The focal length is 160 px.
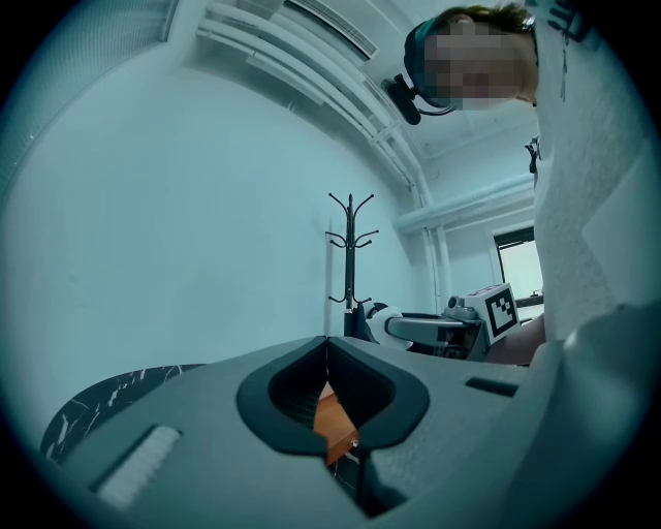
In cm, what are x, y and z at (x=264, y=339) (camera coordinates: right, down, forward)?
(-32.3, 39.3, 70.5)

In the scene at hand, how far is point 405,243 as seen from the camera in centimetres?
210.9

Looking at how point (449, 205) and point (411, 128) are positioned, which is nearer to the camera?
point (449, 205)

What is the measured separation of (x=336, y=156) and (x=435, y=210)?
1.28m

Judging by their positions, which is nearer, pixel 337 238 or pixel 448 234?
pixel 337 238

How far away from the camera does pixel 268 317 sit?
742 mm

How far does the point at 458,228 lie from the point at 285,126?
229.2 cm

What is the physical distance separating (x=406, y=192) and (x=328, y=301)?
220.1 centimetres

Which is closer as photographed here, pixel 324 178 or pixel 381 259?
pixel 324 178

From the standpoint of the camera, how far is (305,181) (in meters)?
1.08

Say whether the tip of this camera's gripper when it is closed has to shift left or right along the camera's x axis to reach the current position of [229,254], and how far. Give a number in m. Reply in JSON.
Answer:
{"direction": "left", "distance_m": 0.486}

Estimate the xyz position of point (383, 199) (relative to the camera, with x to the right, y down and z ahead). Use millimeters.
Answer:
(719, -813, 1913)

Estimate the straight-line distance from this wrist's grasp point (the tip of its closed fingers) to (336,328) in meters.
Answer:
0.99

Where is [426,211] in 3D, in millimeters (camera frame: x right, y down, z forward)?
(1172, -609, 1663)

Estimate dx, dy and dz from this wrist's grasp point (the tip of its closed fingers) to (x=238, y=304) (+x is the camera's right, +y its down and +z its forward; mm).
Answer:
(-436, 148, 551)

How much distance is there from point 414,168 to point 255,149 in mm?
2014

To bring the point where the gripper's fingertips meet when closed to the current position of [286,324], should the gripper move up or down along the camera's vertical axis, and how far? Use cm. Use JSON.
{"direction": "down", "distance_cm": 29.2}

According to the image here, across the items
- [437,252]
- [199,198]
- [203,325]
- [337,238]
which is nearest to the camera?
[203,325]

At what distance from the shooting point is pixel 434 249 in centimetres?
178.1

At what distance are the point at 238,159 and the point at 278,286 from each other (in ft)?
2.63

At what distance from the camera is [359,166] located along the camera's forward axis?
169.2 cm

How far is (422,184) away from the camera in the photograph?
67.84 inches

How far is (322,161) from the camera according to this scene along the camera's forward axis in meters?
1.26

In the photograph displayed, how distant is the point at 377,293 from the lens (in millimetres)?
1393

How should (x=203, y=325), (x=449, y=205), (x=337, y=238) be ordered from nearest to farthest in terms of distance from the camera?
(x=203, y=325) → (x=337, y=238) → (x=449, y=205)

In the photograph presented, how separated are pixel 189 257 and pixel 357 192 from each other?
1.50 meters

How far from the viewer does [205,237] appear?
1.999 ft
